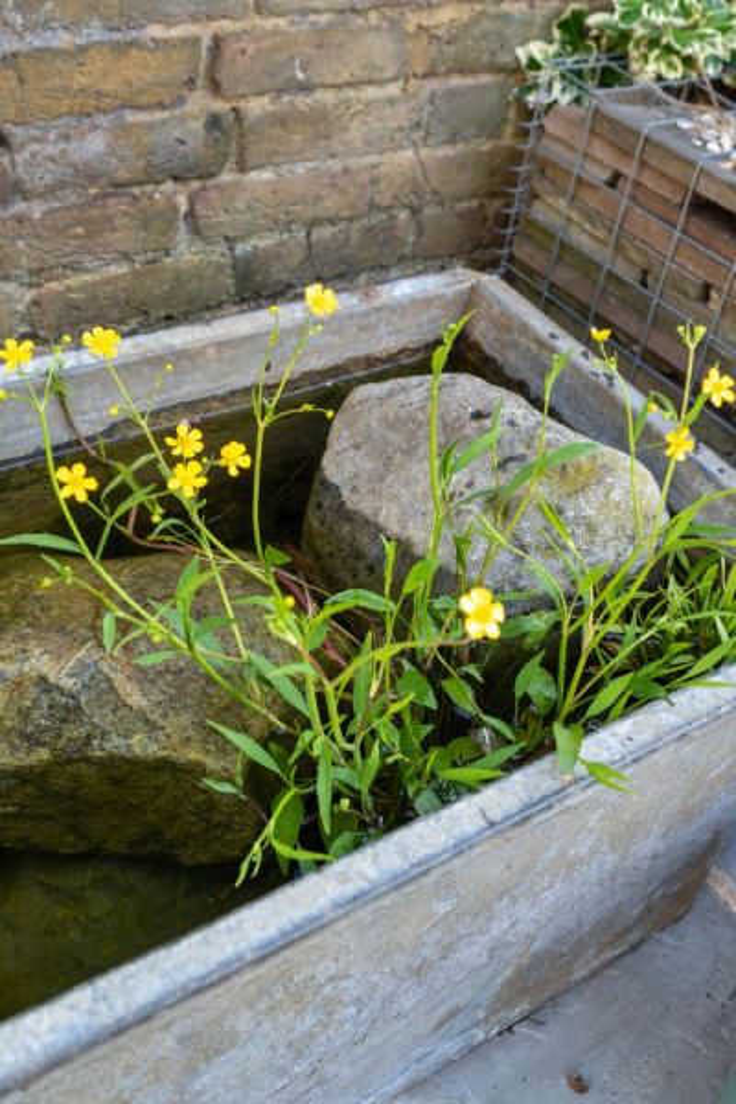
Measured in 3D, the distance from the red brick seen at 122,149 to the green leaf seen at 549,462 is fifty-eight centimetres.
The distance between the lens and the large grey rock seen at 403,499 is one hundred thirty-three centimetres.
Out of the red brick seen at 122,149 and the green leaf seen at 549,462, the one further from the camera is the red brick.
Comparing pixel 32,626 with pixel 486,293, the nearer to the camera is pixel 32,626.
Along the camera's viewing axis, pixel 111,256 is one hundred fifty-six centimetres out.
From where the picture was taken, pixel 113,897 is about one hundred twenty-three centimetres away.
